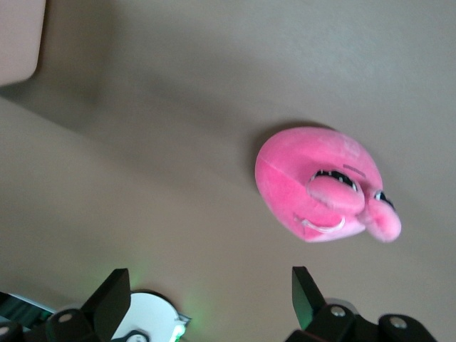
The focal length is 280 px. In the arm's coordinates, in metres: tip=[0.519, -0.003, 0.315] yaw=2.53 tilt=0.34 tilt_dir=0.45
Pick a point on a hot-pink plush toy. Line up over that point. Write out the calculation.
Hot-pink plush toy: at (318, 179)
Spot straight below the gripper: (253, 132)
Gap right in the picture ≈ 0.082 m
Gap up in the picture ≈ -0.002 m
Picture right, in the arm's axes = (cos(yaw), sin(yaw)) = (cos(2.53), sin(2.53)) = (-0.819, 0.574)
Picture up, in the arm's axes = (-sin(yaw), cos(yaw)) = (-0.574, -0.819)
Move = gap right × picture right + gap up × picture up = 0.082 × (-0.819, 0.574) + (-0.002) × (-0.574, -0.819) = (-0.066, 0.049) m
New position = tip + move = (0.519, -0.003) + (-0.066, 0.049) = (0.453, 0.046) m
Distance to move = √((-0.066)² + 0.049²) = 0.082 m
Lined up before moving (within 0.02 m)? 0.082 ≥ 0.02, so no
